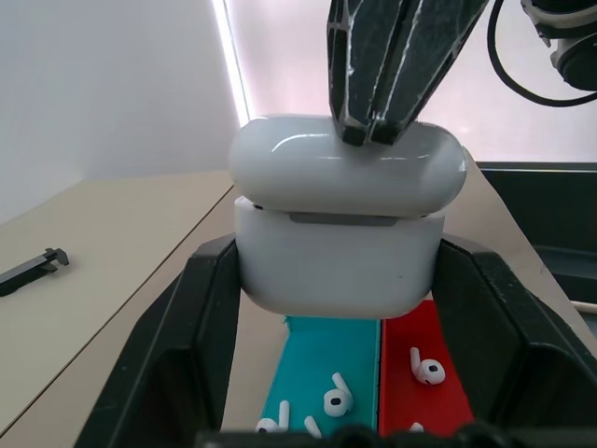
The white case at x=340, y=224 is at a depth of eighty-three millimetres.
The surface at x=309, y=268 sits eighty-eight millimetres from the camera.
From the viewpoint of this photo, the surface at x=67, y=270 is four hundred twenty millimetres away.
